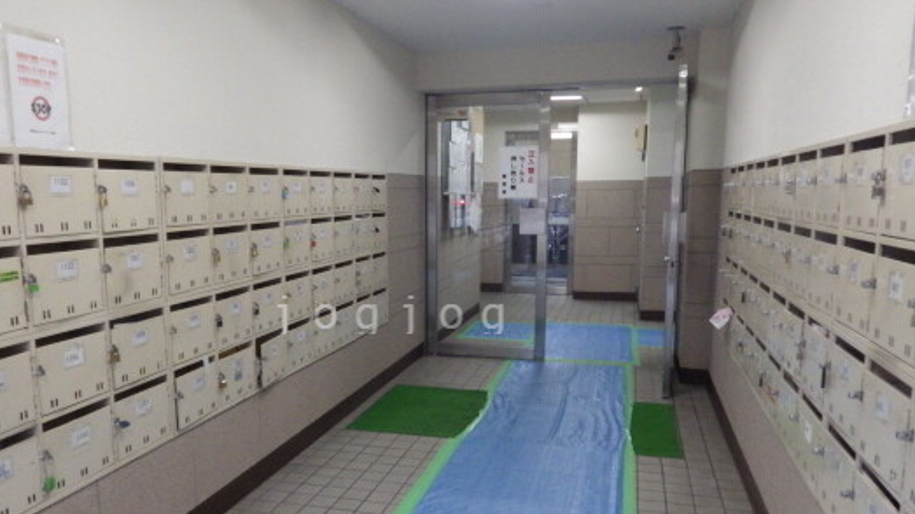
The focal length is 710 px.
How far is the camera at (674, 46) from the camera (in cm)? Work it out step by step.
Edges: (676, 25), (675, 61)
Physical span ≈ 23.6 cm
Span in the image = √((676 - 675)² + (61 - 25)²) = 36 px
Distance from the camera = focal length × physical span / span in the image = 710 × 23.6 / 36 = 465.4 cm
